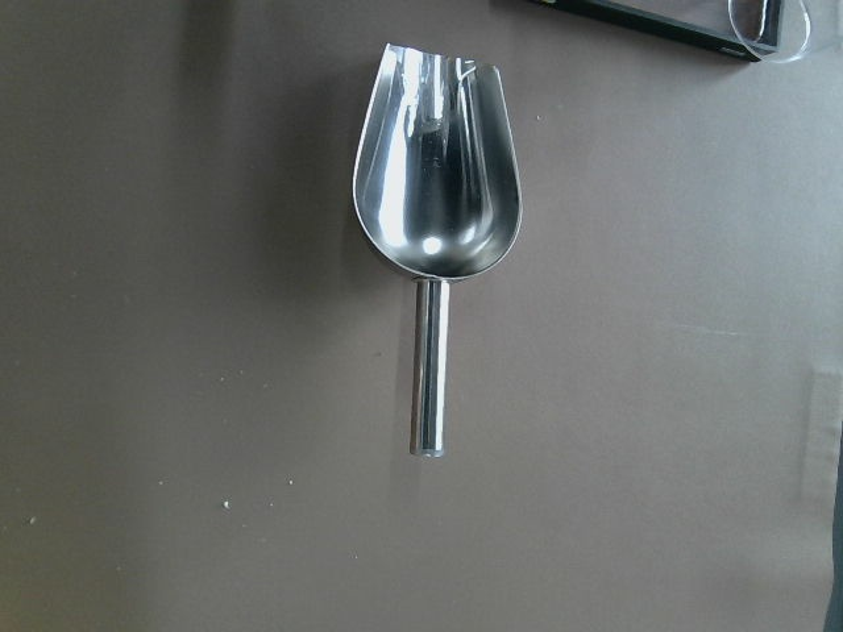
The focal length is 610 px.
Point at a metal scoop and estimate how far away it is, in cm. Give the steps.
Position in the image: (437, 191)
Opposite edges: (383, 254), (515, 236)
Apparent span = sqrt((515 - 383)^2 + (254 - 236)^2) = 133 px
Real span: about 7.6 cm
Distance = focal length * real span / apparent span = 610 * 7.6 / 133 = 34.9 cm
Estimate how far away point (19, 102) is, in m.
0.32
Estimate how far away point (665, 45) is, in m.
0.42
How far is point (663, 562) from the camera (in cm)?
42.2
